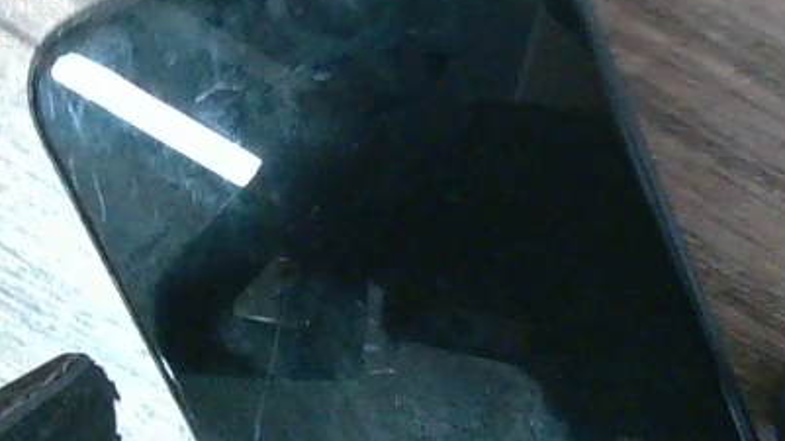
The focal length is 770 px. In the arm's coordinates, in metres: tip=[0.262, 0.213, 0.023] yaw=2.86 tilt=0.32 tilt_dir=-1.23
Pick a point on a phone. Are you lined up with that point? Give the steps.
Phone: pixel (347, 147)
Spot straight below the gripper: (445, 403)
Gap right in the picture: about -0.012 m
Gap up in the picture: about 0.033 m
Picture right, in the arm's axes = (cos(yaw), sin(yaw)) = (cos(2.86), sin(2.86)) = (-0.961, 0.278)
Picture up, in the arm's axes = (-sin(yaw), cos(yaw)) = (-0.278, -0.961)
Move = gap right * picture right + gap up * picture up = -0.012 * (-0.961, 0.278) + 0.033 * (-0.278, -0.961) = (0.002, -0.035) m
Target = tip + move = (0.262, 0.213) + (0.002, -0.035) = (0.264, 0.178) m
Distance to move = sqrt(0.002^2 + (-0.035)^2) = 0.035 m
Lined up (within 0.02 m)? 0.035 >= 0.02, so no
